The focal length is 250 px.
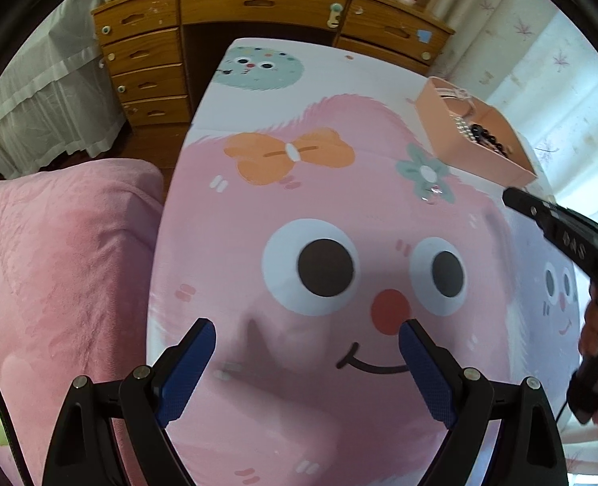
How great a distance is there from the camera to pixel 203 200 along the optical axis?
0.17 meters

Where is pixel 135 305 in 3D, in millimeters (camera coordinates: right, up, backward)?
(-273, -99, -333)

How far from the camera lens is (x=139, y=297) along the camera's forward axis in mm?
348

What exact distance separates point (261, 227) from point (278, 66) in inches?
8.80

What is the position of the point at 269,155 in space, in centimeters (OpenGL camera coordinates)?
(-2.5, 7.4, -19.6)

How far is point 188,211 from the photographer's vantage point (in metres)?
0.17

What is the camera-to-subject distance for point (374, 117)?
0.780ft

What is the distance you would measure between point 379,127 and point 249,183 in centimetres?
15.3

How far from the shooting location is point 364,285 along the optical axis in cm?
17.0

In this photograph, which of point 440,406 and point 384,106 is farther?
point 384,106

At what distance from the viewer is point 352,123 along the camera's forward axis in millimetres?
227

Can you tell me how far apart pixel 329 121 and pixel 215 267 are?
0.17m

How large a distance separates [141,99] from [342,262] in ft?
3.50

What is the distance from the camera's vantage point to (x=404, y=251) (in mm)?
185

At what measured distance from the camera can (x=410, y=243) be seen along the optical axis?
0.620ft

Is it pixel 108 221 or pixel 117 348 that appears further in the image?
pixel 108 221

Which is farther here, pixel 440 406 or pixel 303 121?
pixel 303 121

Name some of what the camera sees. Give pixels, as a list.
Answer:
- curtain (553,76)
- pink plush cushion (57,271)
